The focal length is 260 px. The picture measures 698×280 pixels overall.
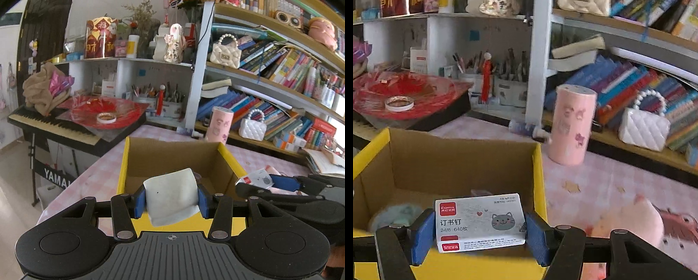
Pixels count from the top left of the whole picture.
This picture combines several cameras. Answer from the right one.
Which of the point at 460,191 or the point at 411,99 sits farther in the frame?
the point at 411,99

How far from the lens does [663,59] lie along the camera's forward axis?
0.623 meters

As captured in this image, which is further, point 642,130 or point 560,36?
point 560,36

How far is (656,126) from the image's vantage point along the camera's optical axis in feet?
1.912

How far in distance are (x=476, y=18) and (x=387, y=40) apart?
1.439 feet

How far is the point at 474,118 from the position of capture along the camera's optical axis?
73.6 cm

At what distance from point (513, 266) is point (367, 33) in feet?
3.674

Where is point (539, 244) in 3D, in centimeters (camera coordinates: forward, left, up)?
(10.4, -0.7, -4.4)

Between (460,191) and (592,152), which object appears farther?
(592,152)

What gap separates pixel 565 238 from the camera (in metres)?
0.089

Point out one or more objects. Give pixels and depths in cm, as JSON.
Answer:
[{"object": "box", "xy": [538, 177], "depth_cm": 30.3}, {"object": "pink plush toy", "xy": [633, 222], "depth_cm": 32.2}, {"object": "pink cylinder", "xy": [572, 124], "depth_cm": 52.5}]

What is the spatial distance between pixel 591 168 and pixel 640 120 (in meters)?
0.174

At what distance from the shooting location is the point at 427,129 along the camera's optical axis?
622 millimetres

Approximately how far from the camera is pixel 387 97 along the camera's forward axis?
0.658 m

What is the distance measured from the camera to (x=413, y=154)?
0.374 m

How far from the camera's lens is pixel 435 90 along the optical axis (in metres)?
0.720

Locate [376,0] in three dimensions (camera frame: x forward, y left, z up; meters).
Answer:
(0.876, 0.617, 0.629)

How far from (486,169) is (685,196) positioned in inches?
18.14
